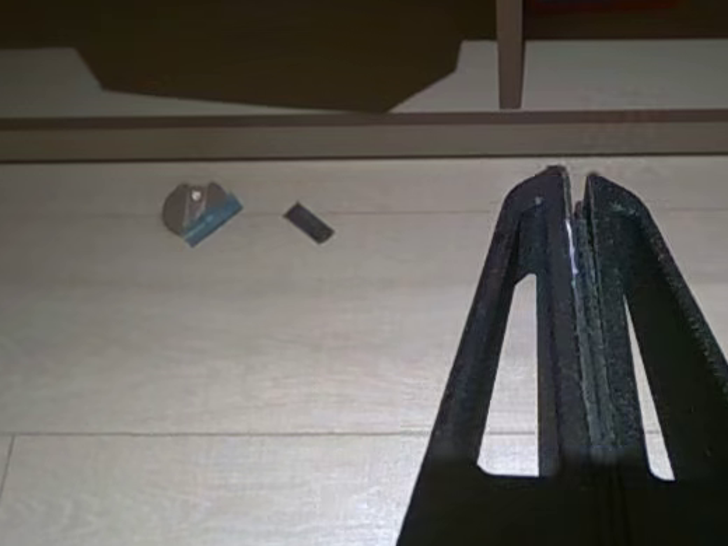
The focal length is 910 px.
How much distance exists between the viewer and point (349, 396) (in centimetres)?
74.1

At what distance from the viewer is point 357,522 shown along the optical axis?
2.290ft

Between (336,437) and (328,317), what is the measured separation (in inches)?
4.04

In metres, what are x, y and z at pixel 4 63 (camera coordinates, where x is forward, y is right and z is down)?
(0.835, -0.307, -0.182)

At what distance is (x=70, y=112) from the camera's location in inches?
31.75

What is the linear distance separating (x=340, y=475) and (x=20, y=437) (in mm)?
259

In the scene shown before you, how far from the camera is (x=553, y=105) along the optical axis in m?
0.74

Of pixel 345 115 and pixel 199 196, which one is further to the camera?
pixel 199 196

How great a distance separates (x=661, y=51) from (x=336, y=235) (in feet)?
1.05

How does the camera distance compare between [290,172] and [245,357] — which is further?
[290,172]

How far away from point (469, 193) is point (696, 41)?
0.773 feet

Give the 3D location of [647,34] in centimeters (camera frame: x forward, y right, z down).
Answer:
(75.6, 24.4, -20.6)

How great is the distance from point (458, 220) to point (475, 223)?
0.050 ft

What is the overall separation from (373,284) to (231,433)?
0.539 ft

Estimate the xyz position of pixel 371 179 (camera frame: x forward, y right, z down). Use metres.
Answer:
(0.823, 0.009, -0.084)

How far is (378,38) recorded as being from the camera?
0.79 metres

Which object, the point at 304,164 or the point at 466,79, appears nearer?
the point at 466,79

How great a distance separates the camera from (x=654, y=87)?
0.73m

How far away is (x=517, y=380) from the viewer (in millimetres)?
720

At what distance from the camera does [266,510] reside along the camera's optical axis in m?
0.71

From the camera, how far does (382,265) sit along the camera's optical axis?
0.79 metres
